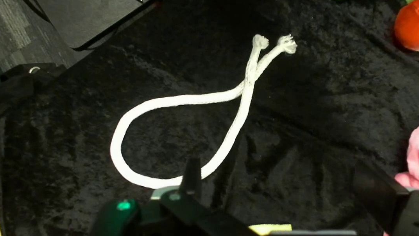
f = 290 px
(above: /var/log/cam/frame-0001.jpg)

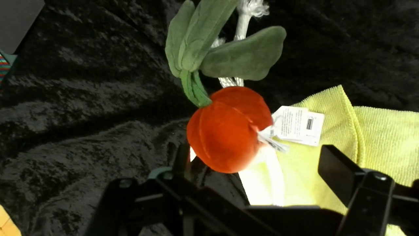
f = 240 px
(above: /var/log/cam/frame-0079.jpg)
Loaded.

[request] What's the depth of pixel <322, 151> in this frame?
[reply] 6.2 inches
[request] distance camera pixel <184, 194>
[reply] 3.8 inches
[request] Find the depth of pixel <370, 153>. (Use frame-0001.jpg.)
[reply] 14.9 inches
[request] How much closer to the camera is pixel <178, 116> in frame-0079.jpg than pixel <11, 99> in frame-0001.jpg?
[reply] 38.6 inches
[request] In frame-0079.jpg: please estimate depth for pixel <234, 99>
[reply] 7.9 inches
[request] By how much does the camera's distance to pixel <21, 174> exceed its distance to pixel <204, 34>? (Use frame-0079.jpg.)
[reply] 7.9 inches
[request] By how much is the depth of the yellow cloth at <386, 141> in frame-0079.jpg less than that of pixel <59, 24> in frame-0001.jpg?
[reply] 12.2 inches
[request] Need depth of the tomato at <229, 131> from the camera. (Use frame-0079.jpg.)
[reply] 7.3 inches
